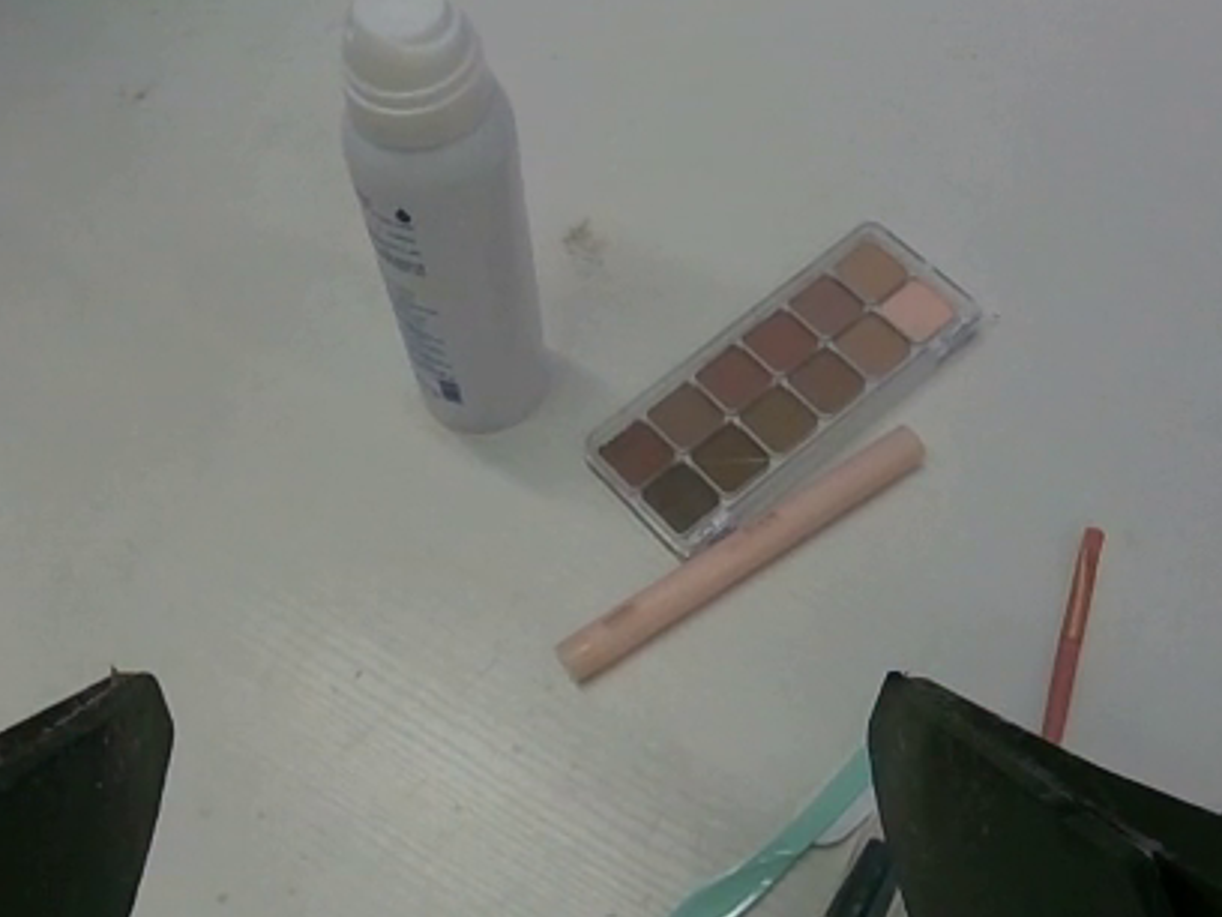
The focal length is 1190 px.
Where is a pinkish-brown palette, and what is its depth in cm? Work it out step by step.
Pixel: (810, 367)
Opposite edges: (736, 324), (835, 452)
Apparent size = sqrt((835 - 736)^2 + (452 - 324)^2) = 162 px
Real size: about 5.5 cm
Distance from the camera = focal length * real size / apparent size = 1190 * 5.5 / 162 = 40.4 cm
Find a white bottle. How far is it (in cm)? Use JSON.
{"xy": [432, 148], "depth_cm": 27.3}
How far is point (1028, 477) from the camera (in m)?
0.362
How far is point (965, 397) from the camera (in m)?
0.375
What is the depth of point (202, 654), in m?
0.365
